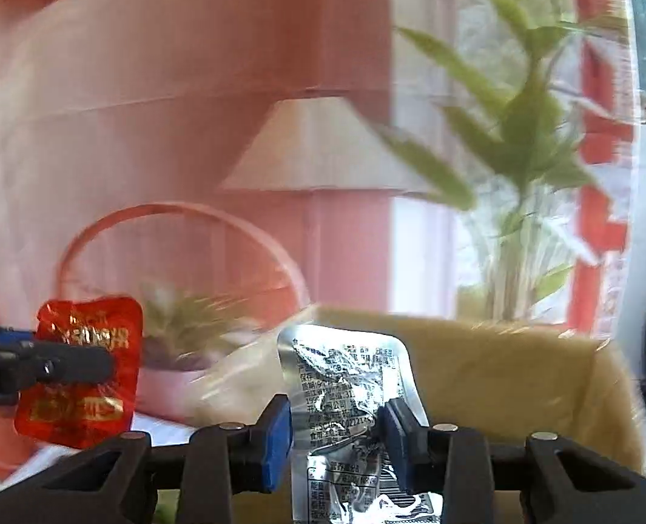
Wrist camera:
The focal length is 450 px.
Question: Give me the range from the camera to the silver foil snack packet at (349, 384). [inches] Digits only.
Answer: 5.6

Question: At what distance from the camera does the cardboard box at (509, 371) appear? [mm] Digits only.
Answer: 367

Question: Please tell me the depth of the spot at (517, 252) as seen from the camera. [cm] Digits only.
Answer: 58.6

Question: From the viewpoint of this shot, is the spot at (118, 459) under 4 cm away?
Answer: No

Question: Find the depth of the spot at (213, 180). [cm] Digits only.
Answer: 56.7

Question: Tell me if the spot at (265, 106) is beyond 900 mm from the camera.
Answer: No

